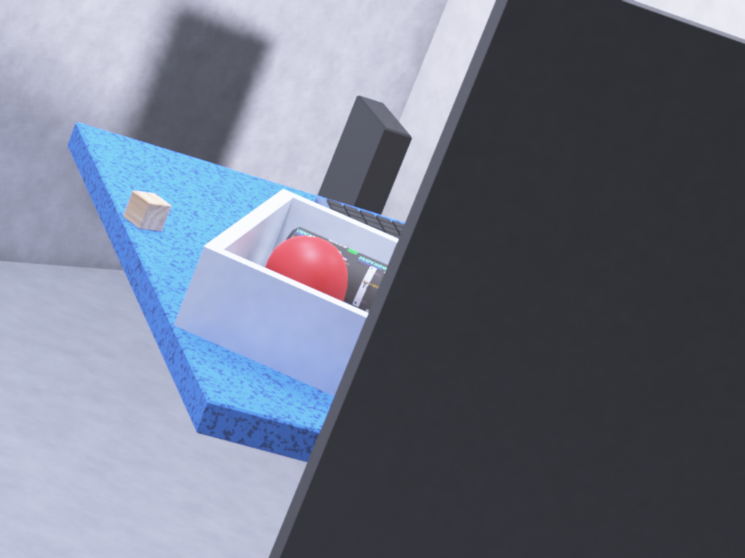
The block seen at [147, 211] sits 2.46 metres from the camera.
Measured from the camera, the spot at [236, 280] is 2.21 metres away.
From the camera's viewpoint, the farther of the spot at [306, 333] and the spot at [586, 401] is the spot at [306, 333].
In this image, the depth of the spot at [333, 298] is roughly 2.21 metres.
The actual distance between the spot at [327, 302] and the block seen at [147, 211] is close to 0.32 metres.
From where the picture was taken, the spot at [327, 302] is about 2.20 metres away.
